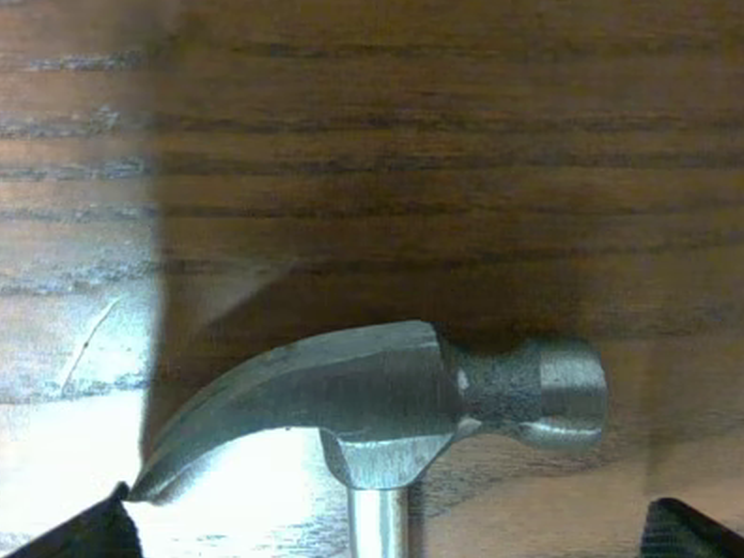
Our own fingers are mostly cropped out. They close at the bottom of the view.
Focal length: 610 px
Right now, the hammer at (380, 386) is 3.0 cm from the gripper tips.
